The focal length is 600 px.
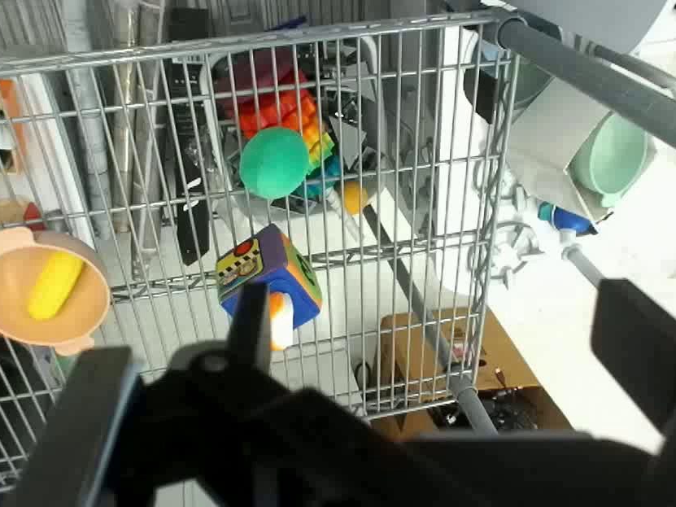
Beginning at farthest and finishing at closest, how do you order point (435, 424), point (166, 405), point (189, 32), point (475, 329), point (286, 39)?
point (435, 424)
point (189, 32)
point (475, 329)
point (286, 39)
point (166, 405)

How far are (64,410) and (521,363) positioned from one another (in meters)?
1.51

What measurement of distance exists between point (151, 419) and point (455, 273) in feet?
3.23

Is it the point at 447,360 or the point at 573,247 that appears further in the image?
the point at 573,247

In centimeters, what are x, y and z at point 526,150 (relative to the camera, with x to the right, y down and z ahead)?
(27.1, -14.8, 85.9)

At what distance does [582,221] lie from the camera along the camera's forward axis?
93.2cm

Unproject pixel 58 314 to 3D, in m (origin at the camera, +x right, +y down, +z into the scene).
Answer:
(-0.284, 0.062, 0.605)

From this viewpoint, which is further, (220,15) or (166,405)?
(220,15)

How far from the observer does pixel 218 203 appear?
1104 mm

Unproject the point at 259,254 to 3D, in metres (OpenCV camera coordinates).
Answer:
(-0.079, 0.001, 0.597)

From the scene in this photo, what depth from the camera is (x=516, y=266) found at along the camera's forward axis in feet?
3.54

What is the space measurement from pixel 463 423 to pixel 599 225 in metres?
0.65

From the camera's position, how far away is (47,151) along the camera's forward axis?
90.6 centimetres

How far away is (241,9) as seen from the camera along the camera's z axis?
103.0 centimetres

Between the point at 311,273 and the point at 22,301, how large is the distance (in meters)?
0.29

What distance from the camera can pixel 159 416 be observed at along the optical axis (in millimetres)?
108

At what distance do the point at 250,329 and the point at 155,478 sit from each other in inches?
1.36

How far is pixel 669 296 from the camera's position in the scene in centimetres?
190.3

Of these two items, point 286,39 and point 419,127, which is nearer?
point 286,39

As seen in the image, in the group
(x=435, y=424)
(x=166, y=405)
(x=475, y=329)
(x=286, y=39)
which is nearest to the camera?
(x=166, y=405)

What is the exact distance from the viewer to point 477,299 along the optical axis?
77.5cm

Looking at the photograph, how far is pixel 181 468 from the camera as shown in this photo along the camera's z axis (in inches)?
4.49

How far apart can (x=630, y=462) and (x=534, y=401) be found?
144.5 cm
